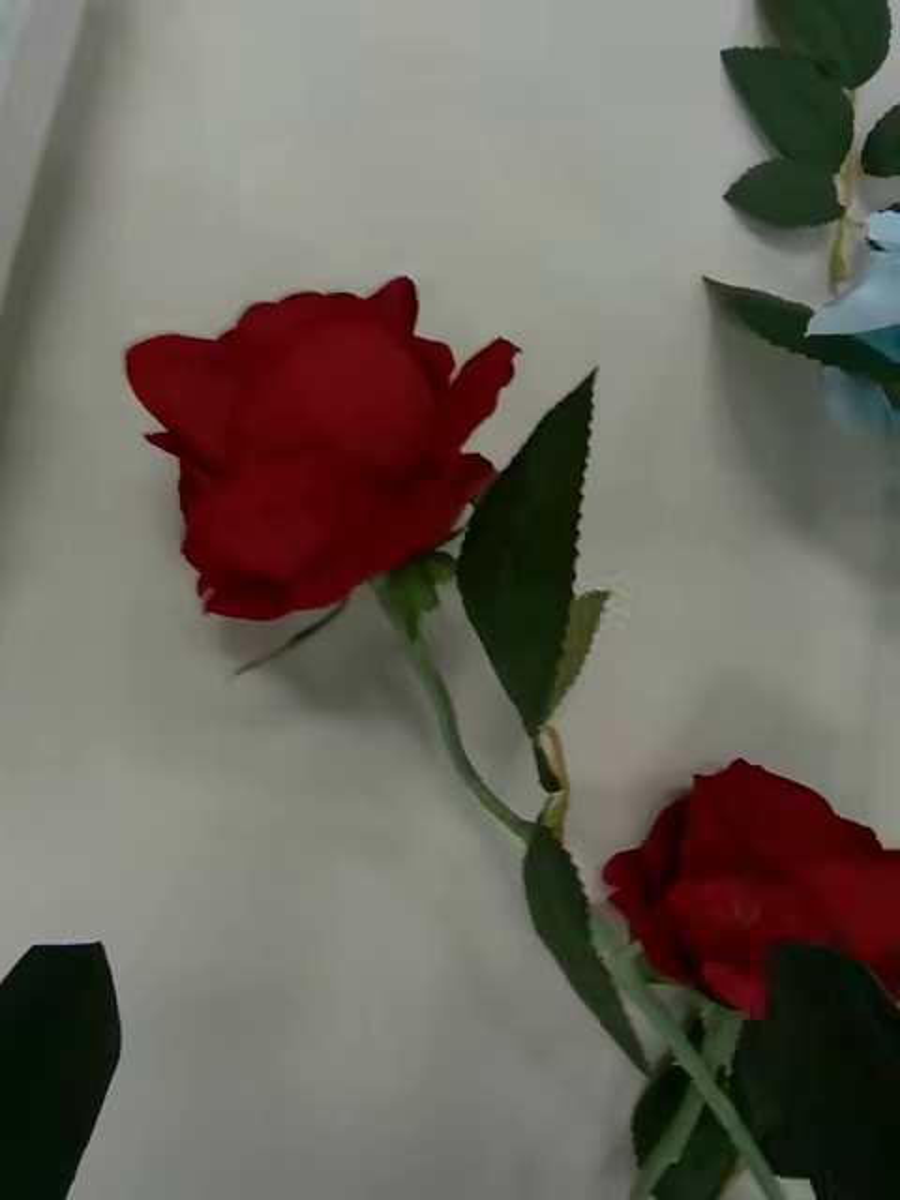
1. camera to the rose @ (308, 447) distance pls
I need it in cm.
14.7 centimeters
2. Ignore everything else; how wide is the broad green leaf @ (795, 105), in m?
0.031 meters
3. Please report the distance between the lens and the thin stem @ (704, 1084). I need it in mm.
204 millimeters
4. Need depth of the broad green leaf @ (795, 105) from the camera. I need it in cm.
26.9 centimeters
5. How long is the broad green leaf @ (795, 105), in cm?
5.7 centimeters
